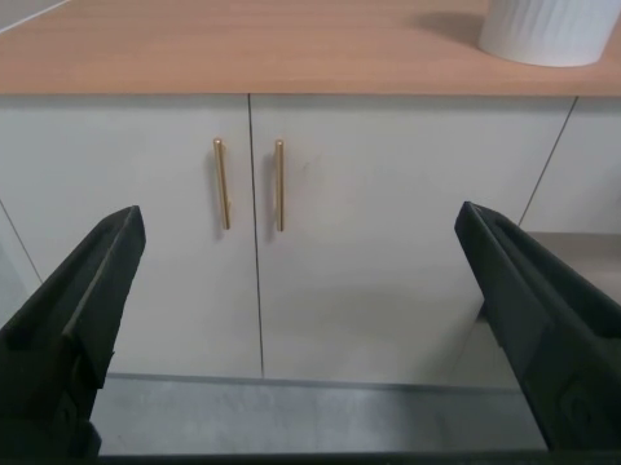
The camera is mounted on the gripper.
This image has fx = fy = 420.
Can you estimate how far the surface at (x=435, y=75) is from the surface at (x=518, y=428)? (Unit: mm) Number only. 886
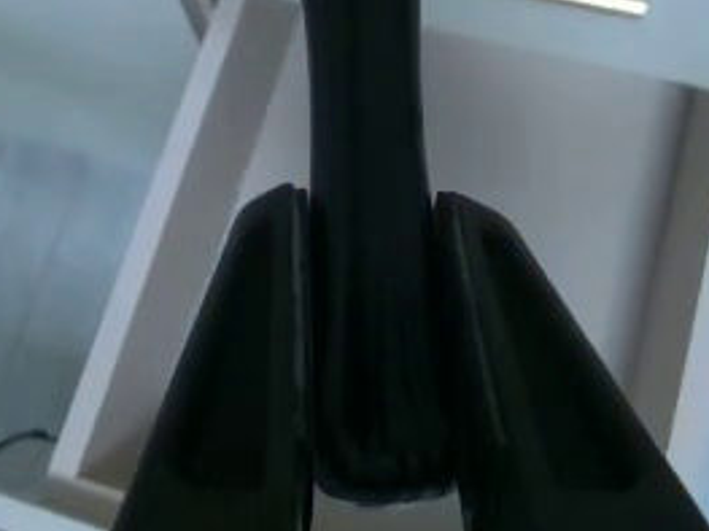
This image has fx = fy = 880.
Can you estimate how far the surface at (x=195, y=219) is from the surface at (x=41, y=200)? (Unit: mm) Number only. 609
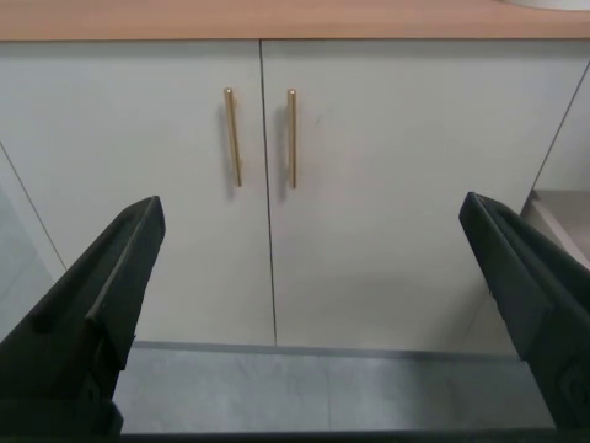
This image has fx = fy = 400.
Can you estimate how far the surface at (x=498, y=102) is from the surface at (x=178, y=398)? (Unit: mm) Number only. 891
